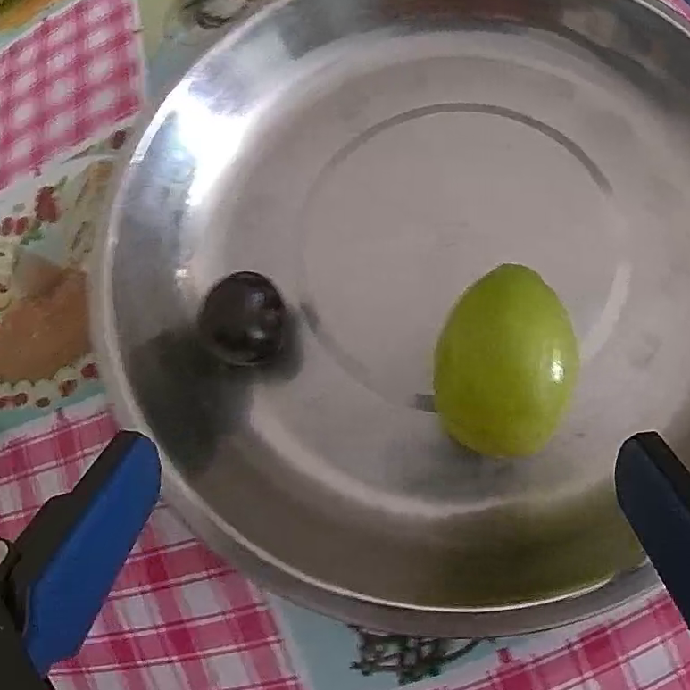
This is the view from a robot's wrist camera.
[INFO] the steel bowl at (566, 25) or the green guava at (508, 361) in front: green guava
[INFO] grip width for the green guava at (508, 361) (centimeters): 4
